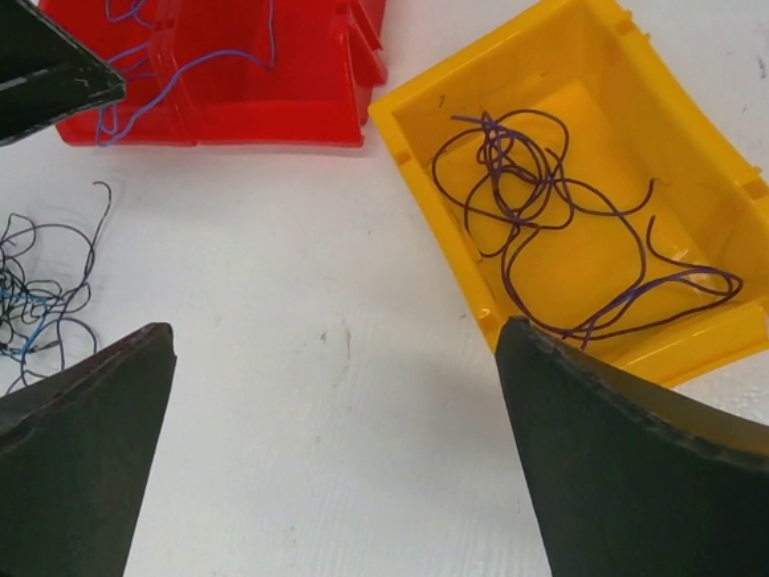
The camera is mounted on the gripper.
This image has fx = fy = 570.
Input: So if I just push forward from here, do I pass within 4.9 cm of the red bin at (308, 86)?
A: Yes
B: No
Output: B: No
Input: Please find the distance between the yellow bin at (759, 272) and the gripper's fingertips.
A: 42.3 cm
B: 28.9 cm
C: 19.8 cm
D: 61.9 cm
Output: C: 19.8 cm
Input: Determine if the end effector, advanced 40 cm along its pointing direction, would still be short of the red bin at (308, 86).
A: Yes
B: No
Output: B: No
